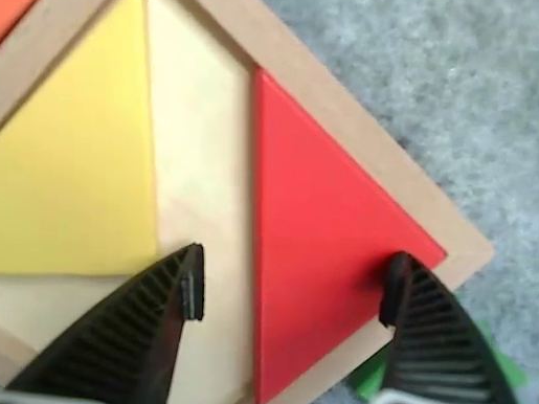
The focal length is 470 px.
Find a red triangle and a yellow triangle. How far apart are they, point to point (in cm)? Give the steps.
Red triangle: at (329, 226), depth ≈ 11.5 cm
Yellow triangle: at (57, 196), depth ≈ 11.1 cm
Difference across the image ≈ 6.5 cm
Depth difference = 11.5 − 11.1 = 0.4 cm
Distance = √(difference across the image² + depth difference²) = √(6.5² + 0.4²) = 6.5 cm
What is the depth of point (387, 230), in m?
0.116
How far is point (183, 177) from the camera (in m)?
0.118
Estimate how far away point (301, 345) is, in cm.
12.8
